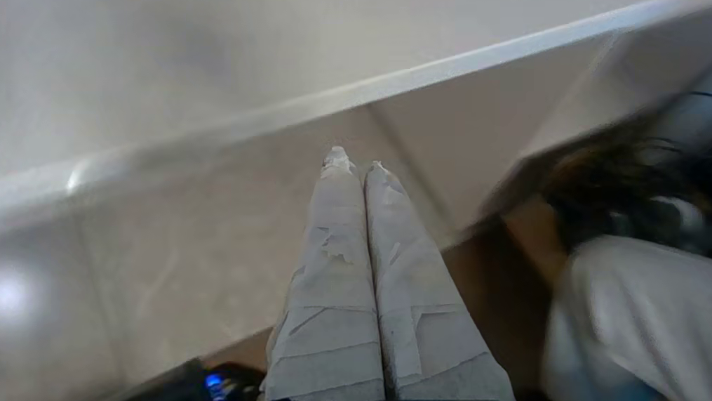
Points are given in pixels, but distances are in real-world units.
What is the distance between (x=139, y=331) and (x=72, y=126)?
2.949 ft

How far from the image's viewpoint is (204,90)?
0.449m

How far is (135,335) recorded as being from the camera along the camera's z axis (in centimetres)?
113.0

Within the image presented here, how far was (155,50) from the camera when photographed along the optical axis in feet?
1.513

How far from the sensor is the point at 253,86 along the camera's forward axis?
18.34 inches

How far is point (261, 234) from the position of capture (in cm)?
134.6

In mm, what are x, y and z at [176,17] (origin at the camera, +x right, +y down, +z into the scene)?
(-198, -201, 489)

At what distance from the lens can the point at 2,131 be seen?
381 mm

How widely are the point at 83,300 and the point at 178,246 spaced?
0.279 m

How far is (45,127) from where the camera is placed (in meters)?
0.392

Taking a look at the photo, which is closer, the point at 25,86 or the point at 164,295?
the point at 25,86

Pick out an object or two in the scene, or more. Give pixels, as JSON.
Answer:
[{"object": "person", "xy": [657, 293]}]

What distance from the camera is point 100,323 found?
1.126 m

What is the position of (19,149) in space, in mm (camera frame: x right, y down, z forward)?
(-296, -45, 377)

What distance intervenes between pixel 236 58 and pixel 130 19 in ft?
0.407

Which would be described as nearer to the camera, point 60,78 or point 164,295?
point 60,78

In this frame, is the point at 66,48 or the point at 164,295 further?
the point at 164,295
